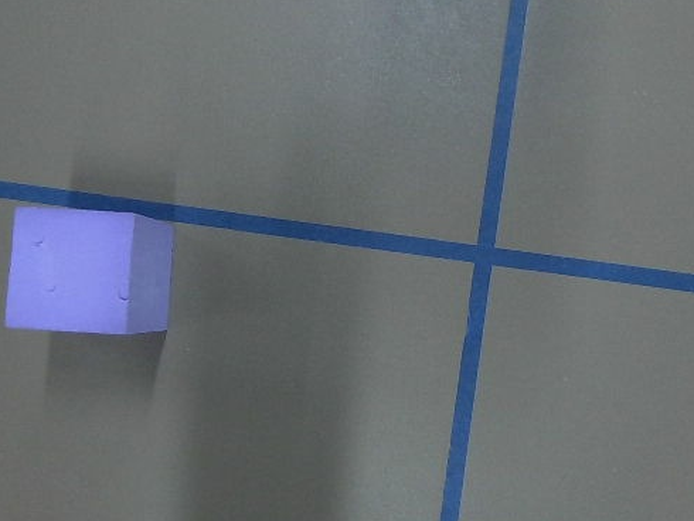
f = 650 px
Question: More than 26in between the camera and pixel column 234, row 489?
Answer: No.

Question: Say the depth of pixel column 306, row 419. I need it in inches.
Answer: 14.8

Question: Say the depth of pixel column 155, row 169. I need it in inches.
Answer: 15.2

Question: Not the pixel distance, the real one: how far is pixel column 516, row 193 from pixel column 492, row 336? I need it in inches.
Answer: 3.3

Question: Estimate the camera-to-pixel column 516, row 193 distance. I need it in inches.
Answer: 14.8

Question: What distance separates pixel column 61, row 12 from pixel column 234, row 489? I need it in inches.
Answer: 11.8

